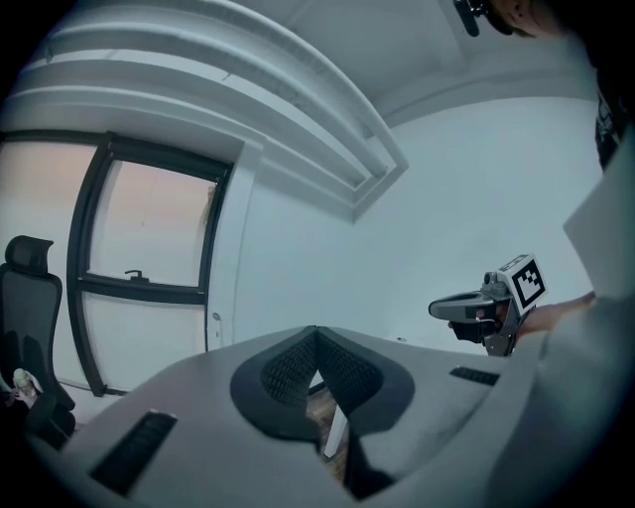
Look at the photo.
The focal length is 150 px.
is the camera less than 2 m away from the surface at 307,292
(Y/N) Y.
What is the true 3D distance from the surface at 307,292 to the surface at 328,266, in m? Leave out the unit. 0.269
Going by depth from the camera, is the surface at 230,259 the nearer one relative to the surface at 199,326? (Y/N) Y.
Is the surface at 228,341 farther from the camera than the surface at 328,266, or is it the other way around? surface at 328,266
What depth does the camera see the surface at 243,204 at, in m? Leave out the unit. 0.699
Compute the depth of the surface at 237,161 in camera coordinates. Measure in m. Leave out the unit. 0.707
